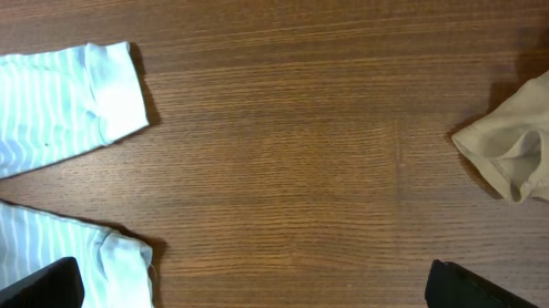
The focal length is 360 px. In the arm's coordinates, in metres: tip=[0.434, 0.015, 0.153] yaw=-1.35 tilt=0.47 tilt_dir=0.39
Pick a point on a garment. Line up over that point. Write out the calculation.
Garment: at (13, 112)
Where the gripper would land: (282, 201)
Gap right in the image ≈ -0.213 m
Gap up in the image ≈ 0.065 m
Image right, in the arm's axes = (cos(yaw), sin(yaw)) = (cos(-1.35), sin(-1.35)) = (0.219, -0.976)
Image up, in the arm's axes = (-sin(yaw), cos(yaw)) = (0.976, 0.219)
Move = gap right × image right + gap up × image up = -0.213 × (0.219, -0.976) + 0.065 × (0.976, 0.219) = (0.017, 0.222) m
Goal = tip + move = (0.434, 0.015) + (0.017, 0.222) = (0.451, 0.237) m
Distance to move = √(0.017² + 0.222²) = 0.223 m
Lined up before moving (within 0.02 m)? 0.223 ≥ 0.02, so no
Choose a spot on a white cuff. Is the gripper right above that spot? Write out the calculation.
White cuff: at (109, 63)
Where the gripper would land: (282, 201)
Gap right in the image ≈ -0.131 m
Gap up in the image ≈ 0.101 m
Image right, in the arm's axes = (cos(yaw), sin(yaw)) = (cos(-1.35), sin(-1.35)) = (0.219, -0.976)
Image up, in the arm's axes = (-sin(yaw), cos(yaw)) = (0.976, 0.219)
Move = gap right × image right + gap up × image up = -0.131 × (0.219, -0.976) + 0.101 × (0.976, 0.219) = (0.070, 0.150) m
Goal = tip + move = (0.434, 0.015) + (0.070, 0.150) = (0.504, 0.165) m
Distance to move = √(0.070² + 0.150²) = 0.166 m
Lined up (within 0.02 m)? 0.166 ≥ 0.02, so no
